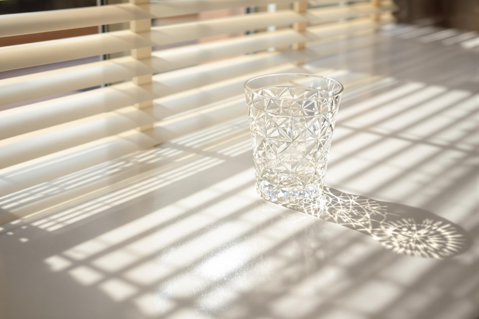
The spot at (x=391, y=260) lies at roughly 524 millimeters from the camera.
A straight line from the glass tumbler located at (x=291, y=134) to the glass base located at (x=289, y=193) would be 58 millimeters long.
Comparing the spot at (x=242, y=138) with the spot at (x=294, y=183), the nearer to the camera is the spot at (x=294, y=183).
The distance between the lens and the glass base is 583 millimeters.
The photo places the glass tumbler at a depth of 555 millimeters.
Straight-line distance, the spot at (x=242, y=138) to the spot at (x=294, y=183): 180 millimeters.
